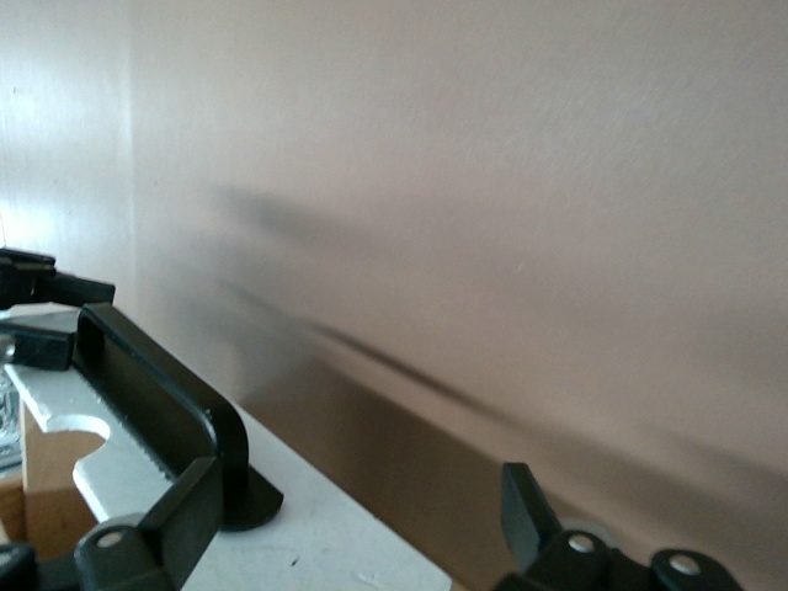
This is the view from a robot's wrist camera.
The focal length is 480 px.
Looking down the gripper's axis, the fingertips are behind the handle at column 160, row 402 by 10.4 cm.
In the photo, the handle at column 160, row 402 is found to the left of the gripper.
